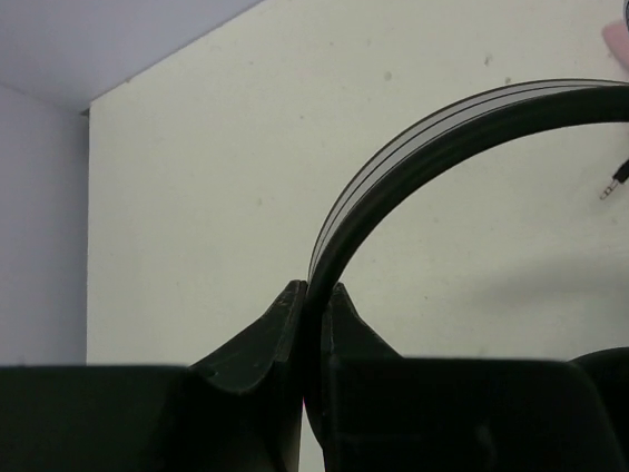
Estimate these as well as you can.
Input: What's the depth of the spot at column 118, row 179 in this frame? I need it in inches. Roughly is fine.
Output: 24 inches.
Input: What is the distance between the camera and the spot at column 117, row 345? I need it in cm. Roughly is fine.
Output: 55 centimeters.
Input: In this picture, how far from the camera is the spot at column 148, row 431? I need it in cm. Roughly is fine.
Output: 3 centimeters.
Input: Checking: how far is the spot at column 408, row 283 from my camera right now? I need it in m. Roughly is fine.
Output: 0.36 meters.
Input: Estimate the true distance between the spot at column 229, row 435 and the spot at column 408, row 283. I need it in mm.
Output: 322 millimeters.
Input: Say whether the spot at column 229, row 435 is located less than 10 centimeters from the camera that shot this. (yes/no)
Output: Yes.
